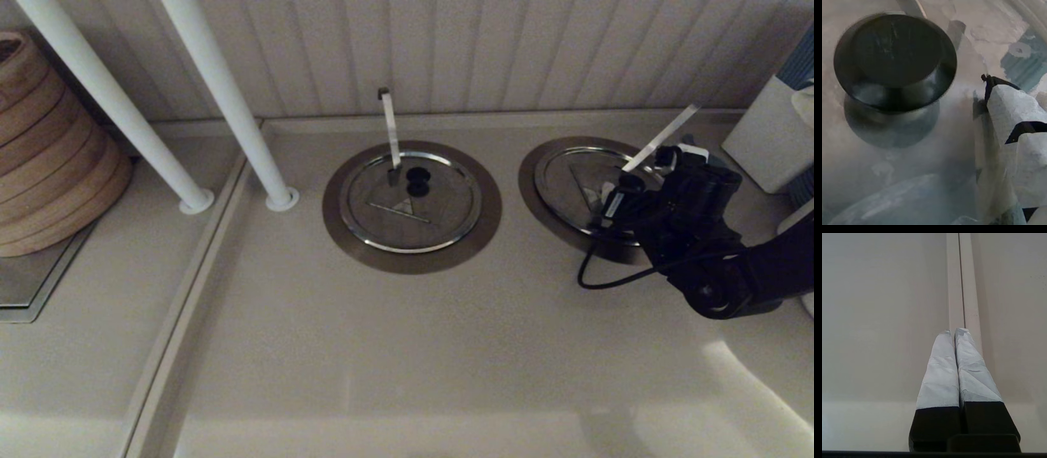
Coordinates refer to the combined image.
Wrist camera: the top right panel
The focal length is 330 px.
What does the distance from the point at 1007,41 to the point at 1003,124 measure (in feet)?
0.178

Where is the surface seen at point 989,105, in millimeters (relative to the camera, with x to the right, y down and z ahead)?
(19, -3, 128)

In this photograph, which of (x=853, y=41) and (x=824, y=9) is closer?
(x=853, y=41)

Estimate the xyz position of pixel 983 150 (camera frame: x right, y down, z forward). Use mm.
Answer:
(17, 14, 128)

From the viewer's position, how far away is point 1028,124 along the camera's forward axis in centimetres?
10.2

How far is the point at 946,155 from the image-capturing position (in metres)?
0.125

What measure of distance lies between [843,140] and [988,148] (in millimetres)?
53

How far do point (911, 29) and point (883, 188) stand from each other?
0.188ft

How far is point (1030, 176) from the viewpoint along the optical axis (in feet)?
0.308

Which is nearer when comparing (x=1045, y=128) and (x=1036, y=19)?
(x=1045, y=128)

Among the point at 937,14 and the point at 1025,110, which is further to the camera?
the point at 937,14

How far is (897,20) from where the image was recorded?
120 mm

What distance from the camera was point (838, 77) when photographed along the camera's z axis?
113 mm

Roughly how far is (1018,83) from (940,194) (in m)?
0.056

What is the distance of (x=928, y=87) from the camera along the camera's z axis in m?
0.111

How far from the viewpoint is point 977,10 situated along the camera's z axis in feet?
0.518

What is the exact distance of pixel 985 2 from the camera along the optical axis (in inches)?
6.31
